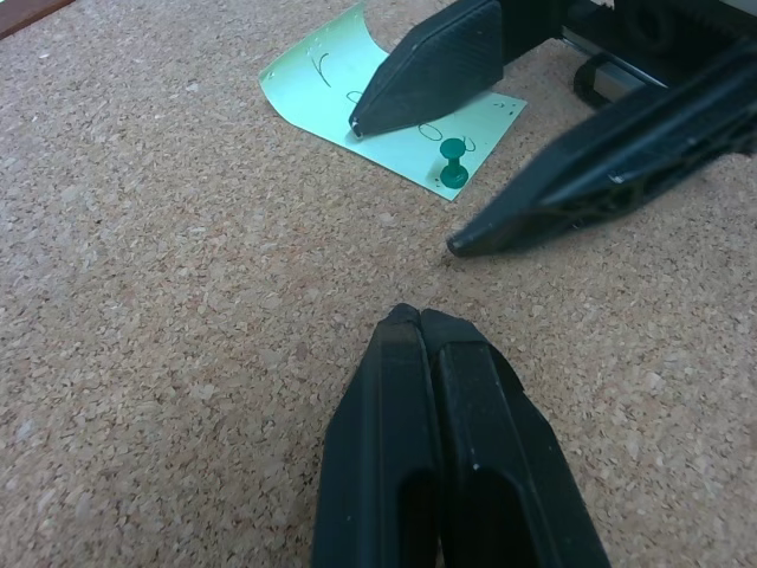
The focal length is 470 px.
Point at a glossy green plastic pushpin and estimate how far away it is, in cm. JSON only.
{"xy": [453, 176], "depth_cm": 12.8}
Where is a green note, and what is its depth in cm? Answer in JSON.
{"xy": [314, 85], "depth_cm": 15.3}
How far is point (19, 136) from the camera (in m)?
0.14
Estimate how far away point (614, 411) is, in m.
0.10
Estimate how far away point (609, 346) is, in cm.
10.4
